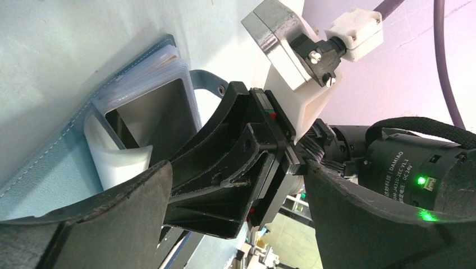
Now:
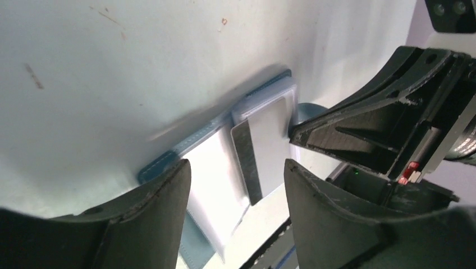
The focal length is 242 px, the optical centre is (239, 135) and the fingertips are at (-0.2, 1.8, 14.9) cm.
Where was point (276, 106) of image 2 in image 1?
[162, 91]
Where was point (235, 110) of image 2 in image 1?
[98, 99]
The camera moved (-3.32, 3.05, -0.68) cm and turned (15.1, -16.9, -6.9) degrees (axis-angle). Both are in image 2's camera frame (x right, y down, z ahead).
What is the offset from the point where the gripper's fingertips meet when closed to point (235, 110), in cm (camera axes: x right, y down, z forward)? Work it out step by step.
Same point in image 1: (98, 99)
Lens distortion: small
Corrected for the turn = (98, 99) rotated by (-15.1, 16.9, 6.9) degrees = (184, 153)
Shift in x = 184 - 235 = -51 px
Pixels from centre = 184 - 239 = -55 px
Depth = (focal length * move right - pixels from centre * move ahead) / shift = (242 * (-3.32) - (-55) * (-0.68)) / (-51) = (-803.44 - 37.4) / (-51) = -840.84 / (-51) = 16.5 cm
Right of the camera = (x - centre x) * depth / focal length = (235 - 239) * 16.5 / 242 = -0.3 cm
Down from the camera = (y - centre y) * depth / focal length = (110 - 135) * 16.5 / 242 = -1.7 cm
Offset = (right, down, depth) - fingertips = (-0.3, -1.7, 16.5) - (-0.2, 1.8, 14.9) = (-0.1, -3.5, 1.6) cm
Between the fingers? no
